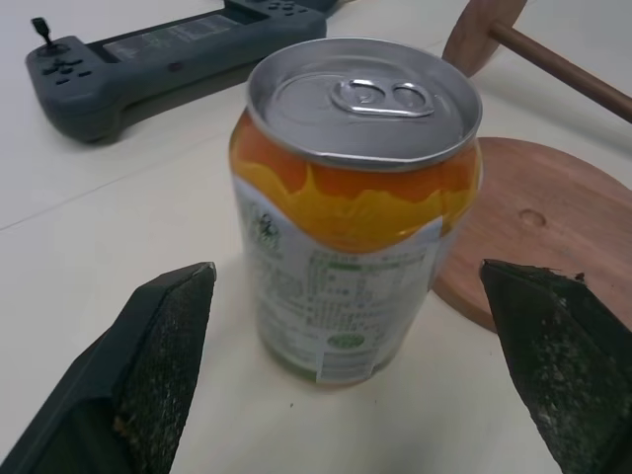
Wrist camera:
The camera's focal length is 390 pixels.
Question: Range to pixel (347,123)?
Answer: 90 mm

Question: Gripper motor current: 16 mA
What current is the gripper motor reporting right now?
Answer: The gripper motor is reporting a current of 16 mA.

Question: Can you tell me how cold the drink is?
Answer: I can't tell its temperature from a photo.

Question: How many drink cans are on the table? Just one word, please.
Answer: One

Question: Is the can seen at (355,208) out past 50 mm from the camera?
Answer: Yes

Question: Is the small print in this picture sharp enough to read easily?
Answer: No, it's blurry.

